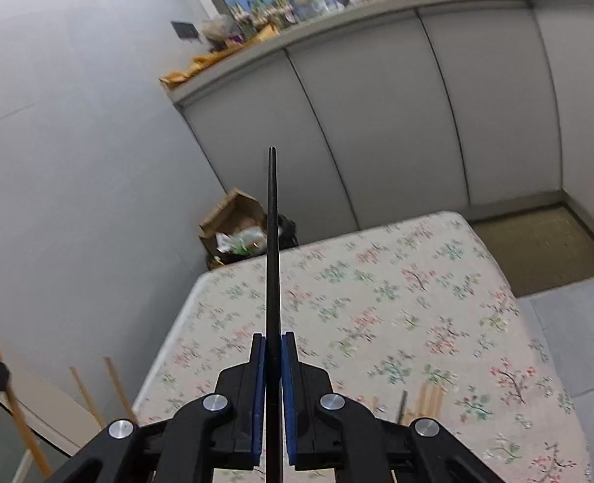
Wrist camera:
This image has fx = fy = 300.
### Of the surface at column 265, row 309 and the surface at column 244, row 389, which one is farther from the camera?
The surface at column 265, row 309, it's more distant.

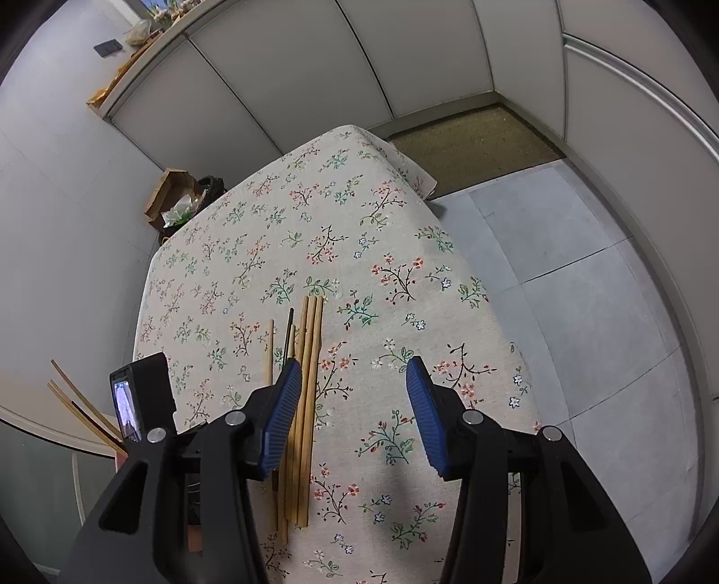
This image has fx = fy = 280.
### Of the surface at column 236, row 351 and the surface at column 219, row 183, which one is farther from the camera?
The surface at column 219, row 183, it's more distant.

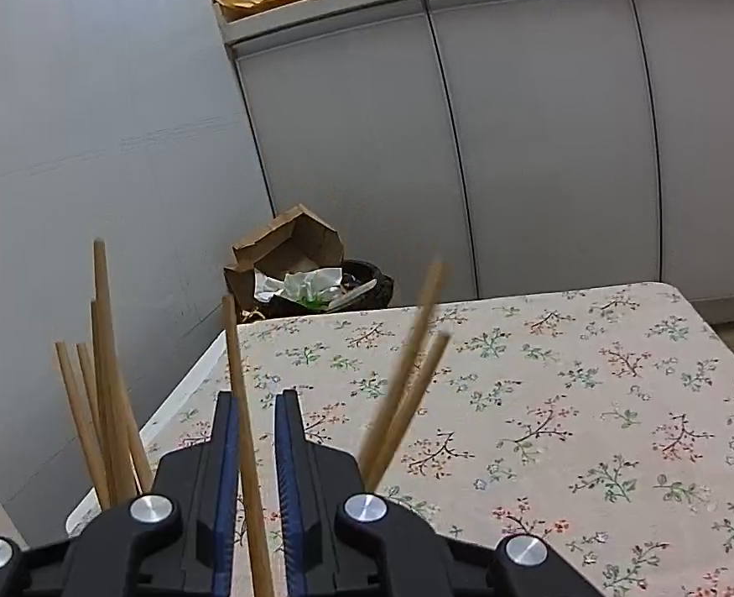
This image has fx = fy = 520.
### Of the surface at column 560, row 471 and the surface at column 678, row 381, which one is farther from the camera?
The surface at column 678, row 381, it's more distant.

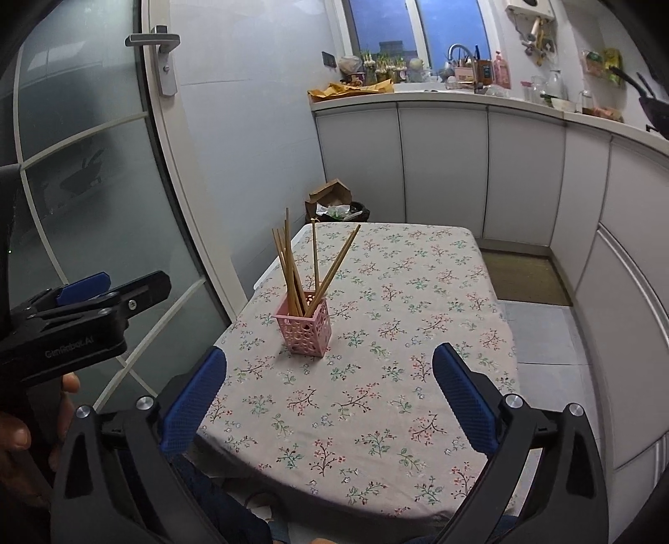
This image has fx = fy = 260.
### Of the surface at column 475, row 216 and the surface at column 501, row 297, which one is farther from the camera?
The surface at column 475, row 216, it's more distant.

